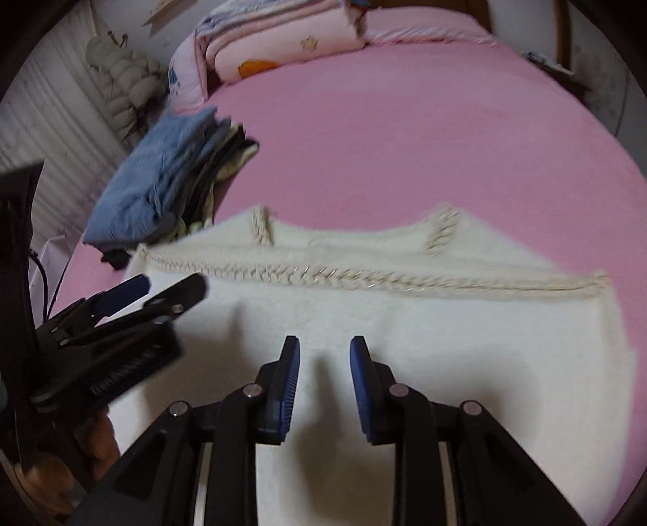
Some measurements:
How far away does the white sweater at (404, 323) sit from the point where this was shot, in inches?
Somewhere near 6.3 in.
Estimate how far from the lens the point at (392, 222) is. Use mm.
The depth is 215 mm.
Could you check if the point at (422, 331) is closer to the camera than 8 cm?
no
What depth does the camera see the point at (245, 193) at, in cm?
Maybe 30.3 cm.
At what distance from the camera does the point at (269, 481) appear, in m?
It's about 0.125 m away.
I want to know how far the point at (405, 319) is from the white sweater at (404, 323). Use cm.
I'd say 0.3 cm.
